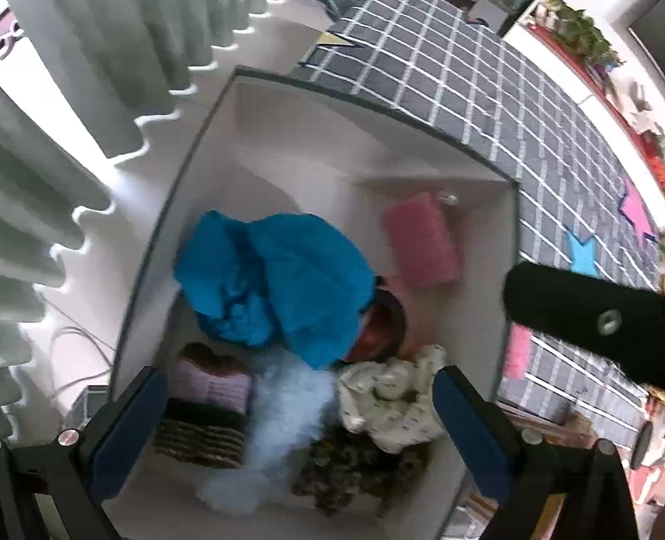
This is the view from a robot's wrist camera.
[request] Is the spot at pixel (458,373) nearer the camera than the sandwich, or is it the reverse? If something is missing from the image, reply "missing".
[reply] missing
[request] Give a pixel on a grey checked rug, and its distance along the optical axis in mm. If something is missing from the image, reply "missing".
[reply] (462,77), 324 millimeters
[request] Locate a cream dotted cloth and estimate the distance from the camera (mm). If something is missing from the image, reply "missing".
[reply] (389,401), 197 millimeters
[request] Can the camera see the pink sponge right now?
[reply] yes
[request] Which sits further from the lens, the crumpled blue cloth or the spot at pixel (156,96)? If something is missing from the image, reply "missing".
[reply] spot at pixel (156,96)
